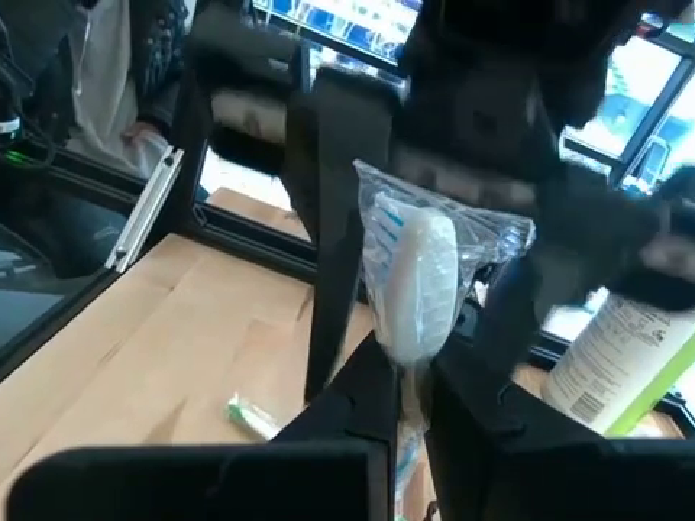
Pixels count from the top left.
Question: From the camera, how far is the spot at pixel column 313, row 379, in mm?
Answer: 113 millimetres.

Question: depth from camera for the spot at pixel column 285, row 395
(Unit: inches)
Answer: 16.9 inches.

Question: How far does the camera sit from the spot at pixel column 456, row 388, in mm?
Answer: 72 millimetres.

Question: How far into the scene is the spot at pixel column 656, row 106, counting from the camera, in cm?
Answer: 295.3 centimetres.

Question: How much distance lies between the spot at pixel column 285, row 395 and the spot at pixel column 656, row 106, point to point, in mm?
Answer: 3452 millimetres.

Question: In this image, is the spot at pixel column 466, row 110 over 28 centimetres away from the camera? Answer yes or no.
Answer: No.

